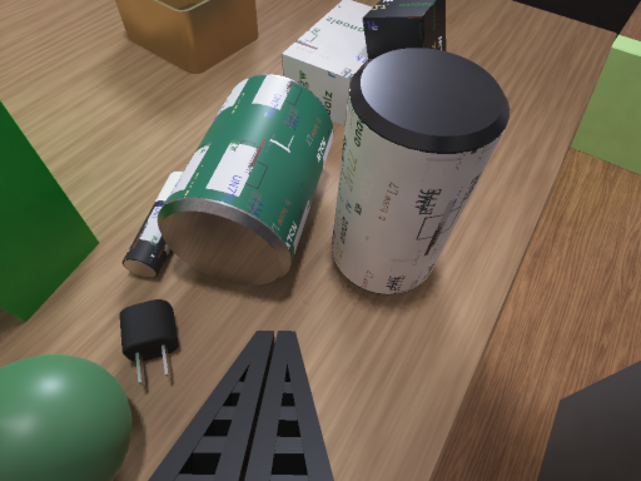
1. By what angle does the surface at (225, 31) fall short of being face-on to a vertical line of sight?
About 90 deg
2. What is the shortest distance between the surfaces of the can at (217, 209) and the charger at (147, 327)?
About 1.0 inches
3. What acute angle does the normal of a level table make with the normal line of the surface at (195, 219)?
About 90 deg
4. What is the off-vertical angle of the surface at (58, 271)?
About 0 deg
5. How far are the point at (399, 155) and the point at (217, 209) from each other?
About 3.4 inches
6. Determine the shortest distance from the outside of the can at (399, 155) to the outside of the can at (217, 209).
About 0.6 inches
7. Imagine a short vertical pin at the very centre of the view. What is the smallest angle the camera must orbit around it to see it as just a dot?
About 35 deg
